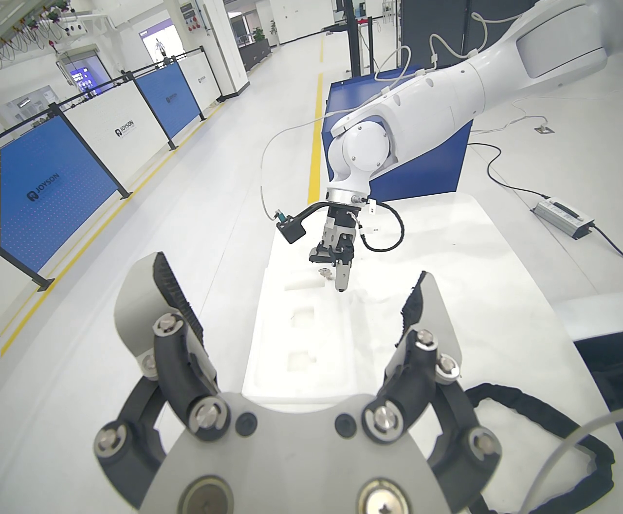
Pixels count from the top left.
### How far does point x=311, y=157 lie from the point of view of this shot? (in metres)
~2.430 metres.

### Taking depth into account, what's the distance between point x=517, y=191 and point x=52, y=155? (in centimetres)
~401.6 centimetres.

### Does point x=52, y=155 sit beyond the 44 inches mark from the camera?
Yes.

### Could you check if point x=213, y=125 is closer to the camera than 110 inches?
No.

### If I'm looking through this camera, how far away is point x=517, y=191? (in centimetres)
~144.3 centimetres.

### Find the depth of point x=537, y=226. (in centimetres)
~122.9 centimetres.

